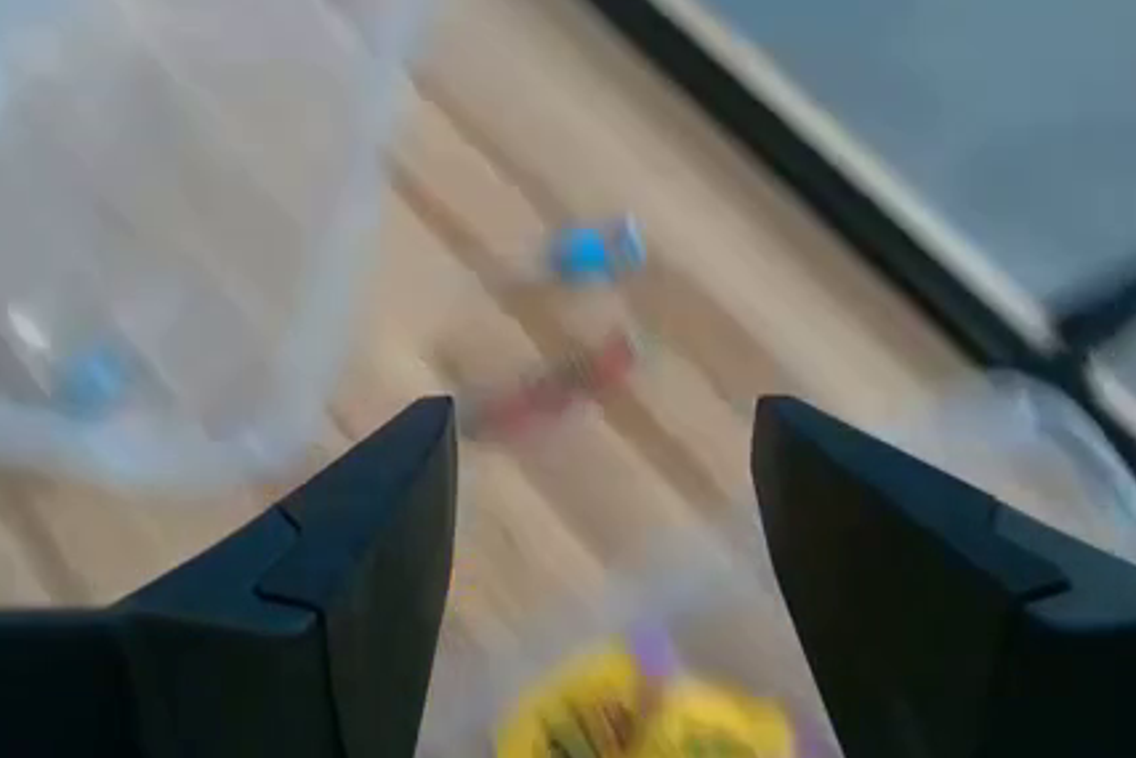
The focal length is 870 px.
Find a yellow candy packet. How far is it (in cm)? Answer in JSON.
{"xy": [599, 711], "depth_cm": 33.3}
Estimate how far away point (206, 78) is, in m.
0.431
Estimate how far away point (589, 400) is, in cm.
38.2
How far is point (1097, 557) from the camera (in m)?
0.065
